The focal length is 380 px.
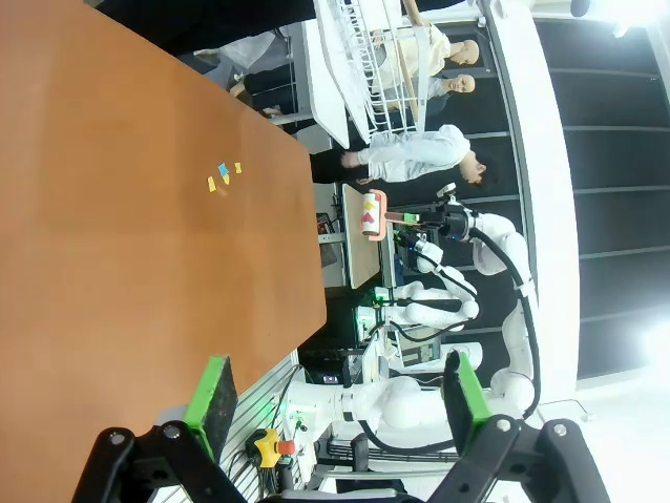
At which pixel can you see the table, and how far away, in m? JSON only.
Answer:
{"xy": [126, 209], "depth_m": 0.415}

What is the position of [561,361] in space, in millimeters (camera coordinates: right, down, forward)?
(2170, 1048, 3098)

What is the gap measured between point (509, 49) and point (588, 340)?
2929 millimetres

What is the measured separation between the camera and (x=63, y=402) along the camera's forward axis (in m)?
0.281

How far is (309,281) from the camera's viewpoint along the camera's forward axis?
45.09 inches

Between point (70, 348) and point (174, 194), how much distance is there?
0.920 feet

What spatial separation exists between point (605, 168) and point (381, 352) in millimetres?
2803

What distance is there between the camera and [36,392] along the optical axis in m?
0.250

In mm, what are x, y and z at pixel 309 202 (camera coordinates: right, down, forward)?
(-84, -162, 1241)

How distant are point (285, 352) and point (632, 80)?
4.275 metres

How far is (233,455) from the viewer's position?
2.410 ft

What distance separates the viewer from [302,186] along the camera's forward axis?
1187mm

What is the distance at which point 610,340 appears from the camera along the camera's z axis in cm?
308.9

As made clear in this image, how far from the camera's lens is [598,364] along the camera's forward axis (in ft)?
10.288

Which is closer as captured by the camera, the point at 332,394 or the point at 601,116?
the point at 332,394

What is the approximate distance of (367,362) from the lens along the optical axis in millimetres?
2021

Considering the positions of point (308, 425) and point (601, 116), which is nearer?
point (308, 425)

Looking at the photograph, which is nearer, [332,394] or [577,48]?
[332,394]
